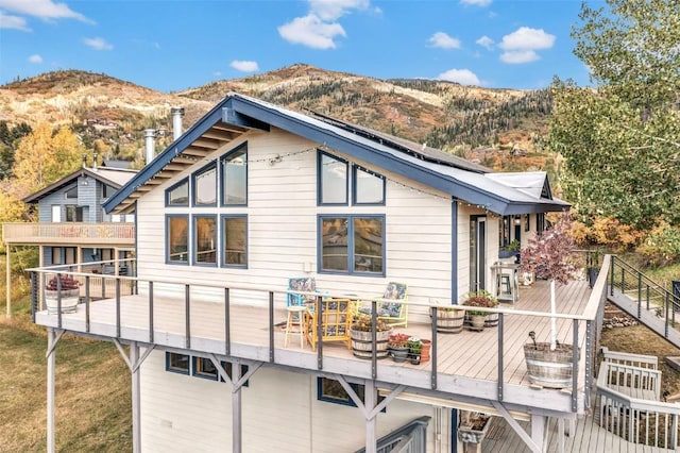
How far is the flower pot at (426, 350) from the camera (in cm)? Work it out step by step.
Endpoints: (426, 339), (425, 362)
True span: about 29.0 cm
Span in pixels = sqrt((426 - 425)^2 + (362 - 339)^2) = 23 px
Focal length: about 500 px
Depth = focal length * true span / span in pixels = 500 * 29.0 / 23 = 630.4 cm
